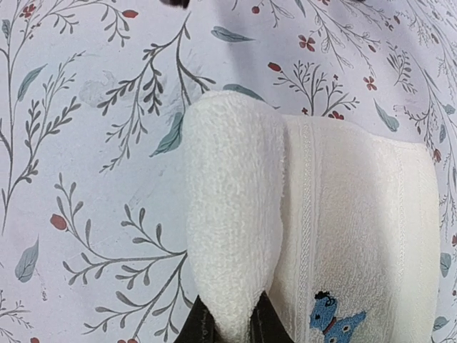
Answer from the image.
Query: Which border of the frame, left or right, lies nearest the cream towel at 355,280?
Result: right
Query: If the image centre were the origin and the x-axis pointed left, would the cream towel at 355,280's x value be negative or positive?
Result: negative
